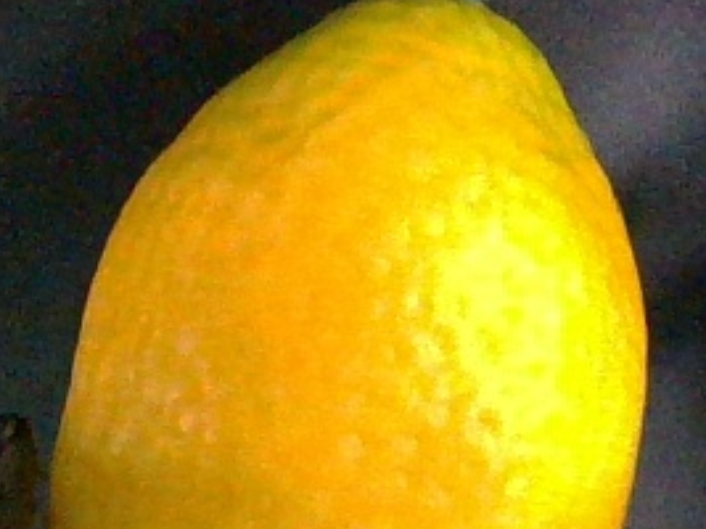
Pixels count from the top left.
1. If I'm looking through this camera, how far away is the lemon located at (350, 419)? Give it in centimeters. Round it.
~8 cm.
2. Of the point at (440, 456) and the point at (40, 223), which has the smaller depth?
The point at (440, 456).
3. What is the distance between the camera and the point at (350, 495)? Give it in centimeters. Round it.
~8 cm.
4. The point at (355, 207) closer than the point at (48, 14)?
Yes.
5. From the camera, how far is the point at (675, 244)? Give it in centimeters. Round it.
~13 cm.
